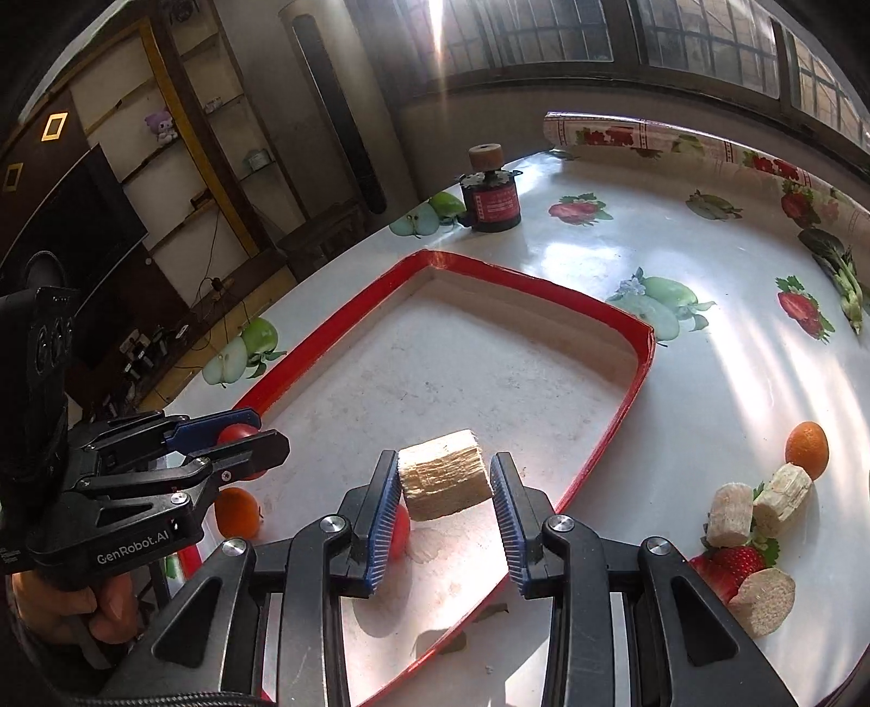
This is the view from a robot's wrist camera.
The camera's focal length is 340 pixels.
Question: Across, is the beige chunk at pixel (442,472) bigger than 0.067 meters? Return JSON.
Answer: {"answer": false}

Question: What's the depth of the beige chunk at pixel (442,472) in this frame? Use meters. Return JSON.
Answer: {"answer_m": 0.109}

